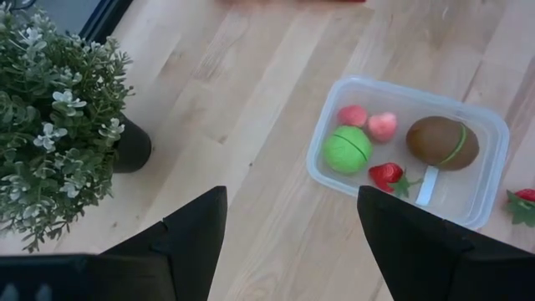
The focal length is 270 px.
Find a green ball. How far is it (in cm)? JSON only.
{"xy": [347, 150], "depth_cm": 28.4}
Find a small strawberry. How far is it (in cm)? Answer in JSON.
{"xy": [386, 175], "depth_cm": 28.4}
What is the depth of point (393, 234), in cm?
8.0
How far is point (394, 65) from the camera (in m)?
0.336
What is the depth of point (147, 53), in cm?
39.9
